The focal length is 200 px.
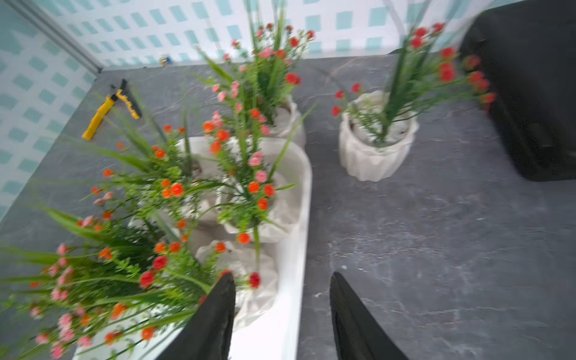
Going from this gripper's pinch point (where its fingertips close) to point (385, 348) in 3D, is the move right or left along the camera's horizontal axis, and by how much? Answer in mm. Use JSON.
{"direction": "right", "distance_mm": 28}

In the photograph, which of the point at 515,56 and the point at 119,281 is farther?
the point at 515,56

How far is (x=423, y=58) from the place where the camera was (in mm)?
176

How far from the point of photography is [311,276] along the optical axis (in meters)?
0.266

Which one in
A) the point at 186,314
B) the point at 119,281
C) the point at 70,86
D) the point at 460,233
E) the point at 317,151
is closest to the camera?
the point at 186,314

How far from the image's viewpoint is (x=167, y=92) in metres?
0.497

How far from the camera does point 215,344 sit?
0.071 metres

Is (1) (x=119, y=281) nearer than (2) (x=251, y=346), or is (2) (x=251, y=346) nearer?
(1) (x=119, y=281)

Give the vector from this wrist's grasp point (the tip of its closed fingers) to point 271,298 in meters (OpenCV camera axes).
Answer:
(-0.015, 0.089, 0.151)

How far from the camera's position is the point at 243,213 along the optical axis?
0.607ft

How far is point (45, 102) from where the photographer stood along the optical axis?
567mm

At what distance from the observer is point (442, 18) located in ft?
1.133

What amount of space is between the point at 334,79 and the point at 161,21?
433 millimetres

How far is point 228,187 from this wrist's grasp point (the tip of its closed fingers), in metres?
0.126

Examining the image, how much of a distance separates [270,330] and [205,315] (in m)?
0.225

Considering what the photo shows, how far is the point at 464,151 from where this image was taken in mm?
281

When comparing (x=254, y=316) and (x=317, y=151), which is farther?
(x=317, y=151)

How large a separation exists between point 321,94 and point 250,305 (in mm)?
333

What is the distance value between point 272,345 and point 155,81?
601mm

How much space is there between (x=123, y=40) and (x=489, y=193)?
0.844 m

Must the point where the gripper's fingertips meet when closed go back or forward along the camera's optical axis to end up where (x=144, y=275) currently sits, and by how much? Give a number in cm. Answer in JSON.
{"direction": "forward", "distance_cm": 6.2}

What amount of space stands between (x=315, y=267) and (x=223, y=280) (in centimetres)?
20.7

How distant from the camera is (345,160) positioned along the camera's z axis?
28.9 cm

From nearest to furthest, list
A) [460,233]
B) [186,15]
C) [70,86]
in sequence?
[460,233] → [186,15] → [70,86]

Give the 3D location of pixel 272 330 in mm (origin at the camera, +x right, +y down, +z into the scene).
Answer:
(-14, 179, 249)

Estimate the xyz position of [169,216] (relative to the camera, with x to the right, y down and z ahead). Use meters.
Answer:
(-0.130, 0.043, 0.229)

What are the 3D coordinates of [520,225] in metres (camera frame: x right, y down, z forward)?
(0.278, 0.055, 0.235)
